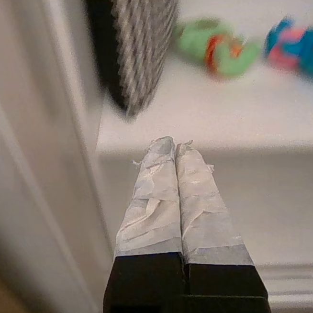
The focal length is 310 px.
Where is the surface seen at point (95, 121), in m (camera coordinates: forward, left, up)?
(0.516, 0.103, 0.058)

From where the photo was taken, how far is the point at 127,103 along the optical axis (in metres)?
0.547

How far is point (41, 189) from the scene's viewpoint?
0.417 m

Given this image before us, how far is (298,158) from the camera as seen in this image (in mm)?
1065

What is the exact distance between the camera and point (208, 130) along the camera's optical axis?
529 mm

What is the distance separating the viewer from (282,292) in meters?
0.785

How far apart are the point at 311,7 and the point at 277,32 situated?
0.950 ft

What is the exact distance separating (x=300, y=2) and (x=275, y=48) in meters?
0.293

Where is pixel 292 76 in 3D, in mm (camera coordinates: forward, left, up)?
(636, -270, 159)

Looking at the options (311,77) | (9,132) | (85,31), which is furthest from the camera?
(311,77)

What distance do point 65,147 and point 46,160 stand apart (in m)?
0.051

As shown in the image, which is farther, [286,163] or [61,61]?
[286,163]

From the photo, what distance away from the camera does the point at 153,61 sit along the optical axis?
1.883 feet

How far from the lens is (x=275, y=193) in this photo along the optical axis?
3.220 feet

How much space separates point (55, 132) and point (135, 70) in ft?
0.594

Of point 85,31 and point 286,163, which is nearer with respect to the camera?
point 85,31

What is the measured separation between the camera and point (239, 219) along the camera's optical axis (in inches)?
36.19

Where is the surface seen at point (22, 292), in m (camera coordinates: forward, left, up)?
(0.615, 0.275, -0.277)

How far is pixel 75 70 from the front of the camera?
16.16 inches

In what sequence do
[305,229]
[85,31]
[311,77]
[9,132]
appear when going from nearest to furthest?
[9,132] → [85,31] → [311,77] → [305,229]

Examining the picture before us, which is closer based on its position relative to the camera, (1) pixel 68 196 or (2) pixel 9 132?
(2) pixel 9 132

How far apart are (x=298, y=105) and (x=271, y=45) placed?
144mm

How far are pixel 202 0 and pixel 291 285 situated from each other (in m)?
0.758
